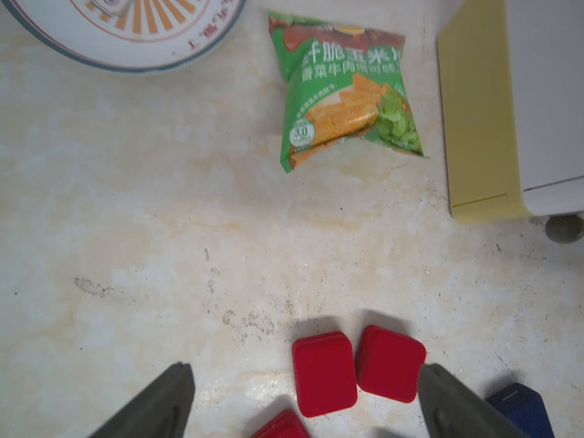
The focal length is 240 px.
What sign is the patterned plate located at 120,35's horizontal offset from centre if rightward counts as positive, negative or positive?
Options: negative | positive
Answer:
negative
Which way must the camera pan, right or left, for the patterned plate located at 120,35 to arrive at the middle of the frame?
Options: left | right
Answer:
left
